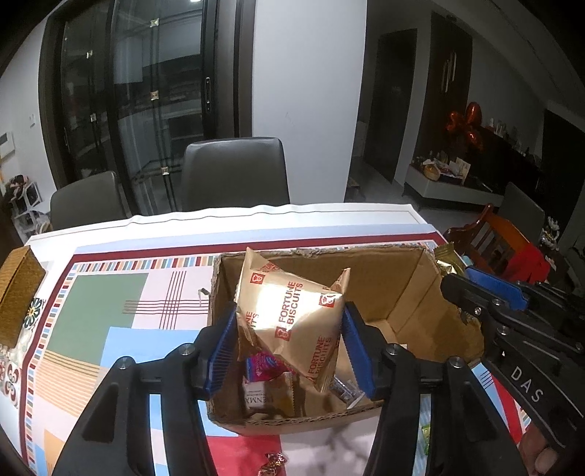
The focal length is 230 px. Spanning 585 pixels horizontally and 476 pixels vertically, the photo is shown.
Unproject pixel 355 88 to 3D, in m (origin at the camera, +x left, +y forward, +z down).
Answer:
(-0.365, 0.973, -0.889)

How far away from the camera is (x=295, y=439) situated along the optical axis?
0.620 feet

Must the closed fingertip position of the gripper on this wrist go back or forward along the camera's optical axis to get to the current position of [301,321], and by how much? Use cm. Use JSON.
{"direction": "back", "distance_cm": 3.7}

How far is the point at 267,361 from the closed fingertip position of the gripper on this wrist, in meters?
0.123

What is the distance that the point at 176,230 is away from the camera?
476mm

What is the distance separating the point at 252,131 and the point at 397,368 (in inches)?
49.57

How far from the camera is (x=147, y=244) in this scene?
0.435m

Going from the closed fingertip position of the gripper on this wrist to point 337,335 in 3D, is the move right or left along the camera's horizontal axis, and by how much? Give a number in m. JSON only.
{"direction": "right", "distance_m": 0.023}

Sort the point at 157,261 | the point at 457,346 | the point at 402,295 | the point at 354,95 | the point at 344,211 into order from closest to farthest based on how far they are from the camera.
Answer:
the point at 457,346
the point at 402,295
the point at 157,261
the point at 344,211
the point at 354,95

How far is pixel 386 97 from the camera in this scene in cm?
233.9

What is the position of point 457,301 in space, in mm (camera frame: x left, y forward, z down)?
(-104, 108, 33)

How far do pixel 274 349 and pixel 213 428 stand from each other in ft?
0.679

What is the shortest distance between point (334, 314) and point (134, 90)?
61.08 inches

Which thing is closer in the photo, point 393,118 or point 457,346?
point 457,346

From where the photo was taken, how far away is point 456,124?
1634 millimetres

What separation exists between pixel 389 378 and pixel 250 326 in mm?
63

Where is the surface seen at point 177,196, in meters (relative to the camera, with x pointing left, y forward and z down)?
(0.781, 1.392, -0.361)

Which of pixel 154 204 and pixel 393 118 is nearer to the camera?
pixel 154 204

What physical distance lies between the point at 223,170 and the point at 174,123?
72.5 cm

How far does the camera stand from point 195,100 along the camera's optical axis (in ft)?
3.275

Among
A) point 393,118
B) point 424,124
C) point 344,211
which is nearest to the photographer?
point 344,211

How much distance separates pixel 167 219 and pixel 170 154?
96.7 centimetres

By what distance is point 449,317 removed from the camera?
0.187m

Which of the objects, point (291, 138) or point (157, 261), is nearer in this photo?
point (157, 261)

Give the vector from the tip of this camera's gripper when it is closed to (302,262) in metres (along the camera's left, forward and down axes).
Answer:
(-0.013, 0.086, -0.022)

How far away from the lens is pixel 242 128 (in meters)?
1.080

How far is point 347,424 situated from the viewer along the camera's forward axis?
203 mm
